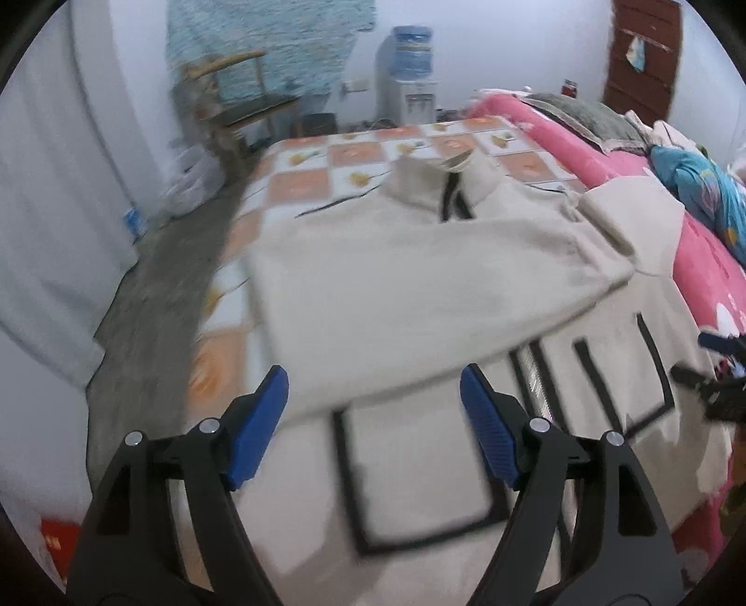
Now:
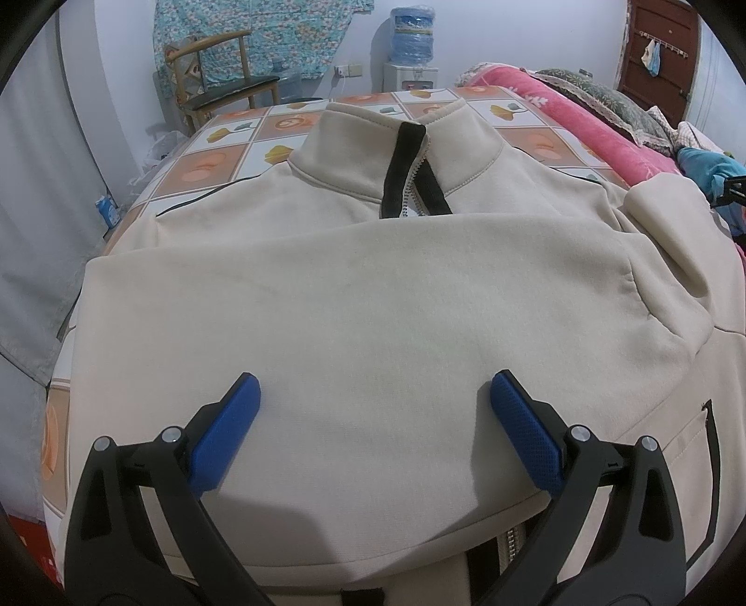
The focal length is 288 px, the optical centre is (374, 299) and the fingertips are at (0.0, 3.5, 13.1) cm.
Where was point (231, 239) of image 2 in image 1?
[357, 233]
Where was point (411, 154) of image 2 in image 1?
[454, 186]
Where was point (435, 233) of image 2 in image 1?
[469, 229]
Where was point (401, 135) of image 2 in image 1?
[450, 177]
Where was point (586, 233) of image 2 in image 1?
[549, 225]
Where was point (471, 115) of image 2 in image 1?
[483, 159]
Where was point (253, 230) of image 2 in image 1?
[367, 228]
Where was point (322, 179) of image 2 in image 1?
[405, 200]
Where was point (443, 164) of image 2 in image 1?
[470, 190]
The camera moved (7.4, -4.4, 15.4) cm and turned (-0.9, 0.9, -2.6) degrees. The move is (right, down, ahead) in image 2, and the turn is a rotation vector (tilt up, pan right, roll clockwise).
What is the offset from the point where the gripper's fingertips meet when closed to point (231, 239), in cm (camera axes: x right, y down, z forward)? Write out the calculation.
Same point in image 1: (357, 233)
Lens distortion: too large to triangulate
Depth by eye ≈ 17.1 cm
Right of the camera ≈ -9.4 cm
Down from the camera ≈ -4.0 cm
From the fingertips = (right, down, depth) - fingertips = (-9.4, -4.0, 17.1) - (0.0, 3.5, 13.1) = (-9.4, -7.5, 4.0) cm
Between the fingers? no
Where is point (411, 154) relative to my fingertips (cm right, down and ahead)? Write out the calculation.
Same point in image 1: (454, 186)
Lens distortion: too large to triangulate
Depth by eye ≈ 16.7 cm
Right of the camera ≈ 2.4 cm
Down from the camera ≈ -9.4 cm
From the fingertips = (right, down, depth) - fingertips = (2.4, -9.4, 16.7) - (0.0, 3.5, 13.1) = (2.4, -12.9, 3.6) cm
Between the fingers? no
